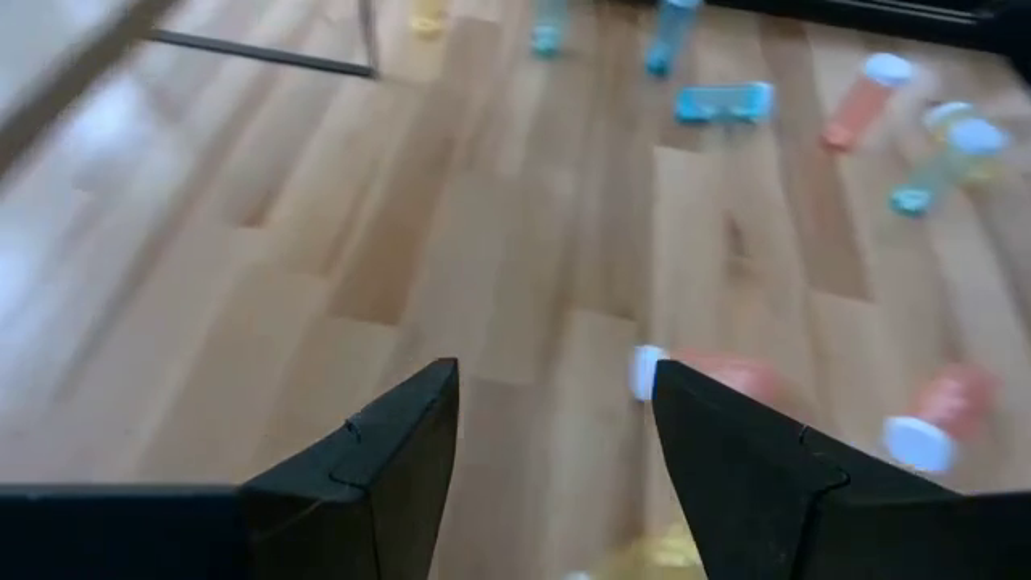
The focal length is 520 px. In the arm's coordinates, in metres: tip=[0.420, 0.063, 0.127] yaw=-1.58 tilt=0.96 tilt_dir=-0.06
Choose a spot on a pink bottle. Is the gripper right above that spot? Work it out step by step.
Pink bottle: at (886, 74)
Spot straight below the gripper: (519, 522)
Offset right in the image ≈ 0.228 m
Offset up in the image ≈ 0.253 m
Image right, in the arm's axes = (cos(yaw), sin(yaw)) = (cos(-1.58), sin(-1.58)) = (-0.009, -1.000)
Image up, in the arm's axes = (-sin(yaw), cos(yaw)) = (1.000, -0.009)
Move = offset right · image right + offset up · image up = 0.228 · (-0.009, -1.000) + 0.253 · (1.000, -0.009) = (0.251, -0.230) m
New position = tip + move = (0.420, 0.063) + (0.251, -0.230) = (0.671, -0.167) m
Length of the move = √(0.251² + (-0.230)²) = 0.340 m
Lined up (within 0.02 m)? 0.340 ≥ 0.02, so no
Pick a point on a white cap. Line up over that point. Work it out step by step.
White cap: at (922, 448)
Spot straight below the gripper: (519, 522)
Offset right in the image ≈ 0.188 m
Offset up in the image ≈ 0.032 m
Image right, in the arm's axes = (cos(yaw), sin(yaw)) = (cos(-1.58), sin(-1.58)) = (-0.009, -1.000)
Image up, in the arm's axes = (-sin(yaw), cos(yaw)) = (1.000, -0.009)
Move = offset right · image right + offset up · image up = 0.188 · (-0.009, -1.000) + 0.032 · (1.000, -0.009) = (0.030, -0.188) m
New position = tip + move = (0.420, 0.063) + (0.030, -0.188) = (0.450, -0.125) m
Length of the move = √(0.030² + (-0.188)²) = 0.190 m
Lined up before moving (within 0.02 m)? 0.190 ≥ 0.02, so no
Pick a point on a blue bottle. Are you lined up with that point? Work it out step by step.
Blue bottle: at (670, 31)
Spot straight below the gripper: (519, 522)
Offset right in the image ≈ 0.108 m
Offset up in the image ≈ 0.328 m
Image right, in the arm's axes = (cos(yaw), sin(yaw)) = (cos(-1.58), sin(-1.58)) = (-0.009, -1.000)
Image up, in the arm's axes = (-sin(yaw), cos(yaw)) = (1.000, -0.009)
Move = offset right · image right + offset up · image up = 0.108 · (-0.009, -1.000) + 0.328 · (1.000, -0.009) = (0.327, -0.111) m
New position = tip + move = (0.420, 0.063) + (0.327, -0.111) = (0.747, -0.048) m
Length of the move = √(0.327² + (-0.111)²) = 0.345 m
Lined up (within 0.02 m)? 0.345 ≥ 0.02, so no
